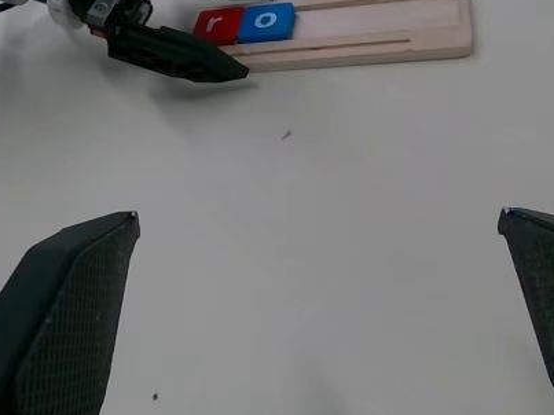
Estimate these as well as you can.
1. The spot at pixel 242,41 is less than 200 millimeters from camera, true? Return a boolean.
False
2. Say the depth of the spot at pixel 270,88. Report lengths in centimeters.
30.6 centimeters
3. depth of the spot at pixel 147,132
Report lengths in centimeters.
30.3 centimeters
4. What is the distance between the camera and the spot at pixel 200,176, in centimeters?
27.6 centimeters
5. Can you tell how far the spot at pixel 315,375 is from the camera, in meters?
0.209 meters
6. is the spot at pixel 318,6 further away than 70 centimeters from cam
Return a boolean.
False
